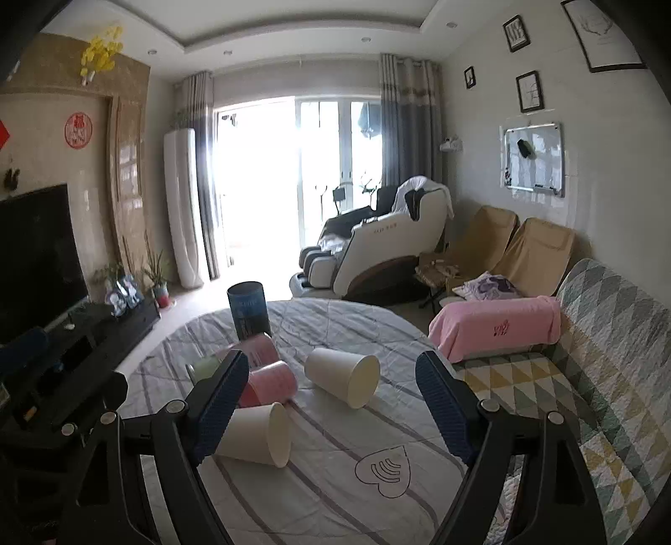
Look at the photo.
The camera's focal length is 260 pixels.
- Please report the distance between the lens and pixel (394, 383).
- 0.35 meters
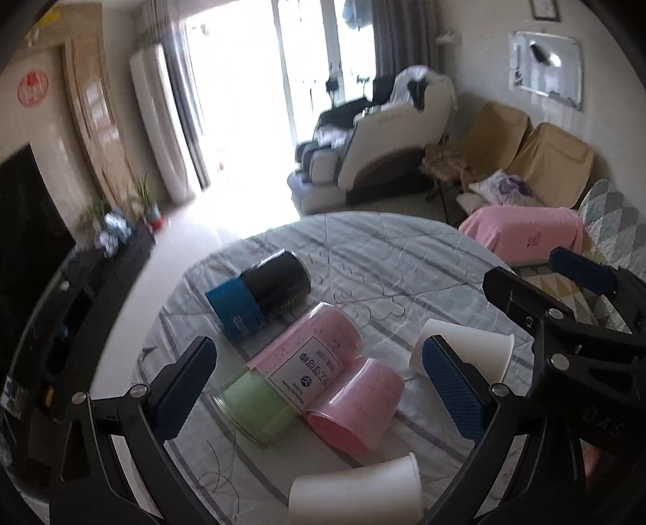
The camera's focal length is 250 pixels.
- Please report the distance between the lens and pixel (205, 408).
- 0.21 meters
